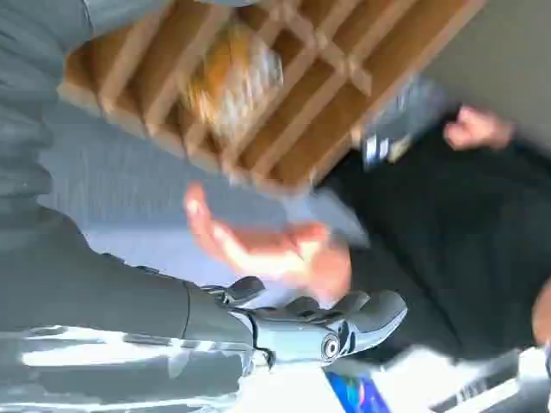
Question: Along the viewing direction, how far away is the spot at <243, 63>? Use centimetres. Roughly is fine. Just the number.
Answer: 23

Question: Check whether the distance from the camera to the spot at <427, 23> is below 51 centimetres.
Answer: yep

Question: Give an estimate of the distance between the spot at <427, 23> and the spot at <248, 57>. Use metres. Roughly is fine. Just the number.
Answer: 0.11

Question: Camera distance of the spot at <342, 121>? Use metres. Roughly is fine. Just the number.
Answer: 0.25

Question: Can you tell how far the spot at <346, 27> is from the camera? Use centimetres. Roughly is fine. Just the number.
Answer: 22

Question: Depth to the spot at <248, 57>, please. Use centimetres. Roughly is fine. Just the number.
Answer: 23

